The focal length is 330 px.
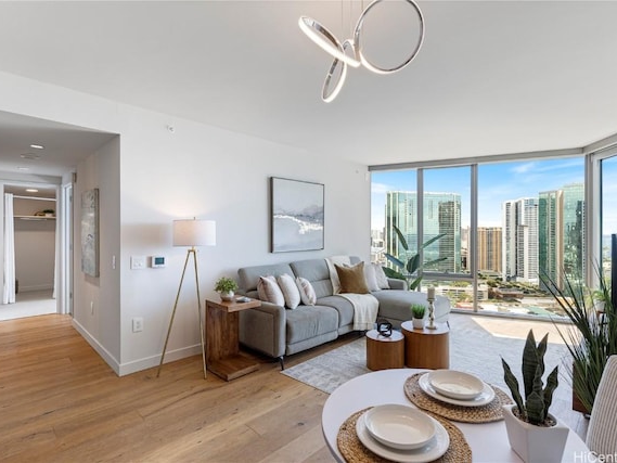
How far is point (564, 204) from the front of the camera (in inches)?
187

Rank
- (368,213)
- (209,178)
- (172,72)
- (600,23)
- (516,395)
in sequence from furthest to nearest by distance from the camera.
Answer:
(368,213) → (209,178) → (172,72) → (600,23) → (516,395)

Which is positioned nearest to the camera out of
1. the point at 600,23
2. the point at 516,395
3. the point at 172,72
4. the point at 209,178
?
the point at 516,395

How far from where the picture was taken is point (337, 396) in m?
1.34

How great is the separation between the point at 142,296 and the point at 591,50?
4051 millimetres

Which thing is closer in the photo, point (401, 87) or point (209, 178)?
point (401, 87)

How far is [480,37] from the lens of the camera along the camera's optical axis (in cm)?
196

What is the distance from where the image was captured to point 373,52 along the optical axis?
216 cm

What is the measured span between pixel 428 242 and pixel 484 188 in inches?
49.0

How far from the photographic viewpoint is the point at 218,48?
2.12 metres

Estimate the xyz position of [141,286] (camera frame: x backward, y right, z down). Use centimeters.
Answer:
(-324, -162, 54)

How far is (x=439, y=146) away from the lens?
461cm

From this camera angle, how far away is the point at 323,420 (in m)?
1.17

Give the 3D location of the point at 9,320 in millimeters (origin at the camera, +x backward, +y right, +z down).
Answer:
(-4948, -4388, 1303)

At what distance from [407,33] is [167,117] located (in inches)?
98.1

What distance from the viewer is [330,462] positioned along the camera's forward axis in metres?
1.92

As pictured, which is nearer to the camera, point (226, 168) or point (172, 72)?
point (172, 72)

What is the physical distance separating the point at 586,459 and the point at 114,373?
349 centimetres

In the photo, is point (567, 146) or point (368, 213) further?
point (368, 213)

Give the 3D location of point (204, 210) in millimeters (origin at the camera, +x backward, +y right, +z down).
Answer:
(-3695, -1152, -231)

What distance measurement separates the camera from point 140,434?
7.28 feet

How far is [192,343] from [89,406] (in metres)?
1.12

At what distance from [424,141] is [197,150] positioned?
2.85 m
